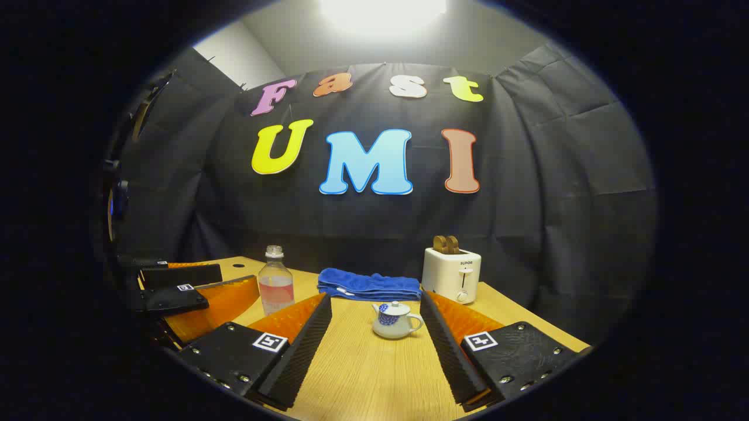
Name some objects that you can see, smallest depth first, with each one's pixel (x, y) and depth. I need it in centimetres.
- clear plastic bottle: [275, 282]; 25.0 cm
- white teapot: [392, 321]; 28.1 cm
- white toaster: [454, 277]; 41.9 cm
- blue towel: [335, 282]; 52.7 cm
- yellow letter U: [261, 162]; 69.0 cm
- blue letter M: [387, 154]; 69.3 cm
- orange letter a: [340, 82]; 78.6 cm

